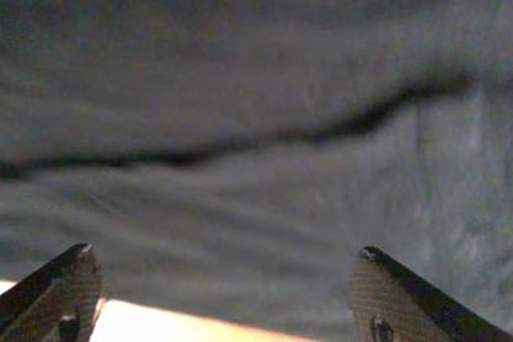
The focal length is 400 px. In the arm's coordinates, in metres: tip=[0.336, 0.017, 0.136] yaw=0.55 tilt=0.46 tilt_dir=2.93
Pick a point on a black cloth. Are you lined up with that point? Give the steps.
Black cloth: at (256, 100)
Where the gripper would land: (309, 155)
Gap right in the picture: about -0.031 m
Gap up in the picture: about 0.030 m
Picture right, in the arm's axes = (cos(yaw), sin(yaw)) = (cos(0.55), sin(0.55)) = (0.853, 0.523)
Picture up, in the arm's axes = (-sin(yaw), cos(yaw)) = (-0.523, 0.853)
Move = gap right * picture right + gap up * picture up = -0.031 * (0.853, 0.523) + 0.030 * (-0.523, 0.853) = (-0.042, 0.009) m
Target = tip + move = (0.336, 0.017) + (-0.042, 0.009) = (0.294, 0.026) m
Distance to move = sqrt((-0.042)^2 + 0.009^2) = 0.043 m
Lined up (within 0.02 m)? 0.043 >= 0.02, so no
